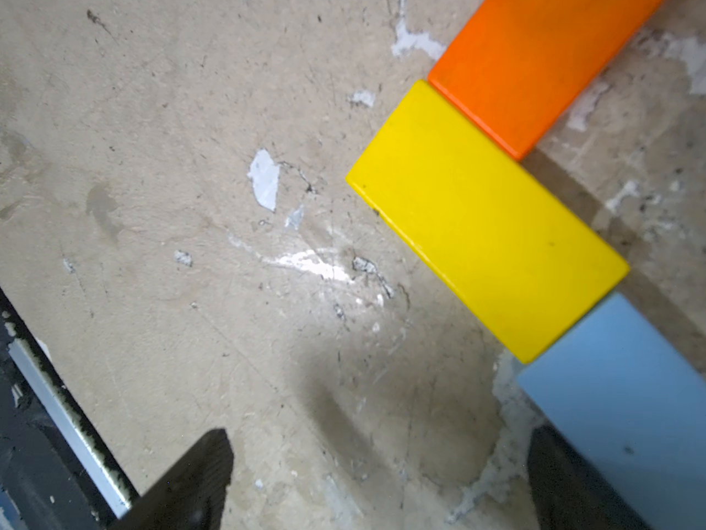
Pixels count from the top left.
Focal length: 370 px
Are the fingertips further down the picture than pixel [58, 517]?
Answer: no
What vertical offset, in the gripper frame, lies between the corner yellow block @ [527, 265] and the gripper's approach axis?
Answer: 4.6 centimeters up
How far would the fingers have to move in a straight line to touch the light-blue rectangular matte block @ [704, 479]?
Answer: 6.9 centimeters
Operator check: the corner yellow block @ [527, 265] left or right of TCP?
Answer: right
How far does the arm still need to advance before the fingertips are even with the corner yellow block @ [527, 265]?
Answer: 0.9 centimeters
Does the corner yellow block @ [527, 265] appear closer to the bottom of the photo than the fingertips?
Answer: no
